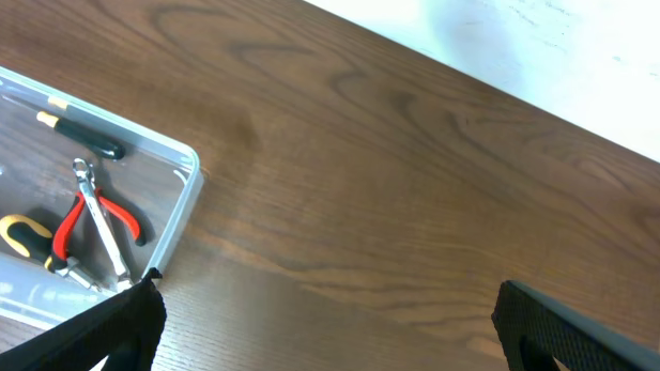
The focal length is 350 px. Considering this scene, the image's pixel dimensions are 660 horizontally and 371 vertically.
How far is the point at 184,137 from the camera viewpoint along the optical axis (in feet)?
1.380

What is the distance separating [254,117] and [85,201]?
212 millimetres

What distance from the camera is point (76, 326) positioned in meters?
0.068

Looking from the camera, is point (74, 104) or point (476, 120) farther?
point (476, 120)

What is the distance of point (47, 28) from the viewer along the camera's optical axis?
0.415 metres

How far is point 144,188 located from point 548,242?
0.528 metres

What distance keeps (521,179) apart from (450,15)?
0.242 meters

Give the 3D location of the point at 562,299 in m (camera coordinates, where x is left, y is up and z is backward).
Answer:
(-0.313, -0.154, -0.468)

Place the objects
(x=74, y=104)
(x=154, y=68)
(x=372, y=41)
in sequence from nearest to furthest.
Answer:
(x=74, y=104) → (x=154, y=68) → (x=372, y=41)

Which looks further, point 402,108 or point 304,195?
point 402,108

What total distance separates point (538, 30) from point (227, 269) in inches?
17.51

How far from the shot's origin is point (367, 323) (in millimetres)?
422

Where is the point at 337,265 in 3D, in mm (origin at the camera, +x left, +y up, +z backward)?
(-9, -98, -427)

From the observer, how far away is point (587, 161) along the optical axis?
508mm

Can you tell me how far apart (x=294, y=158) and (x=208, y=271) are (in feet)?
0.554

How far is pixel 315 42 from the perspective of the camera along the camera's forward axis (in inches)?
18.39

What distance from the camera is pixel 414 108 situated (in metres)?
0.476

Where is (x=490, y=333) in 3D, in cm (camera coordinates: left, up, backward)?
(-20.5, -18.9, -44.5)

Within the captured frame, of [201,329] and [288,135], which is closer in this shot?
[201,329]

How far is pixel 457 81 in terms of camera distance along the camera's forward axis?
0.493 meters

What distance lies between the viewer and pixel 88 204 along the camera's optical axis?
0.379 meters

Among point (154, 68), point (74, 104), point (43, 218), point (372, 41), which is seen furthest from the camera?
point (372, 41)

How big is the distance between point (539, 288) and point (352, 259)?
0.853ft
